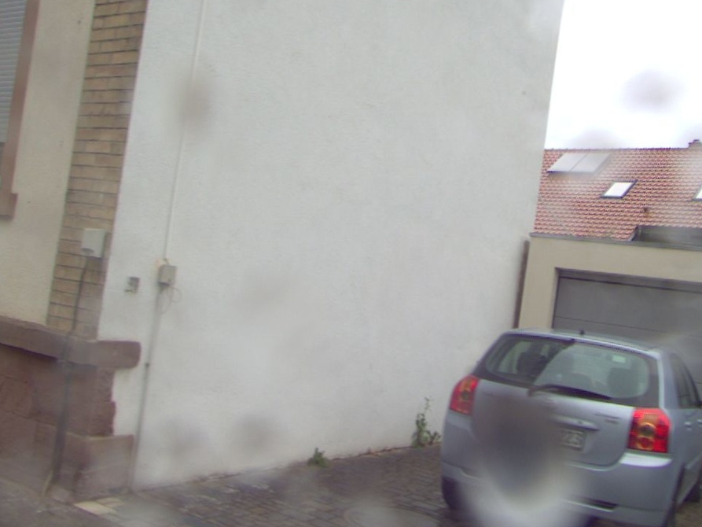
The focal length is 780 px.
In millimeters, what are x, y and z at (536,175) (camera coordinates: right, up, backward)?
(2509, 1132, -10380)

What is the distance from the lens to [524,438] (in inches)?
203

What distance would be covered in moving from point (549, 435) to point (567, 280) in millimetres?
5231

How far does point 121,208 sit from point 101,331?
0.75m

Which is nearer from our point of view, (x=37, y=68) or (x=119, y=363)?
(x=119, y=363)

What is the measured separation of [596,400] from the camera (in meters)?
5.02

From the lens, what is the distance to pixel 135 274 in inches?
198

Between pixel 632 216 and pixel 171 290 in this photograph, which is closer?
pixel 171 290

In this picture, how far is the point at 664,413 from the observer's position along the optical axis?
495 cm

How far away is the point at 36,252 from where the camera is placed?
5.41 m

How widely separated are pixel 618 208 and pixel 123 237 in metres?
28.7

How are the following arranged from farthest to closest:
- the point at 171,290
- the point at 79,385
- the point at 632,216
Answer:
1. the point at 632,216
2. the point at 171,290
3. the point at 79,385

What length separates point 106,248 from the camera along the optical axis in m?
4.92

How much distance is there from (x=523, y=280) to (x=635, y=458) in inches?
222

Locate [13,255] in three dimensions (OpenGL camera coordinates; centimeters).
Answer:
(-233, 5, -551)

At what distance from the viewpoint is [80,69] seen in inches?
212

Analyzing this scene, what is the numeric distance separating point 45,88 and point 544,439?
4.14 metres

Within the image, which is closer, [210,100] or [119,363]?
[119,363]

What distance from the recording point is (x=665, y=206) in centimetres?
2996

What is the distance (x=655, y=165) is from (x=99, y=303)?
32508 mm

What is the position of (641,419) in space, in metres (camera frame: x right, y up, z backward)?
(1.90, -0.98, -4.94)

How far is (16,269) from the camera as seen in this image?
5.50 metres

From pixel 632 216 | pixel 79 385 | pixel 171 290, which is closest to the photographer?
pixel 79 385
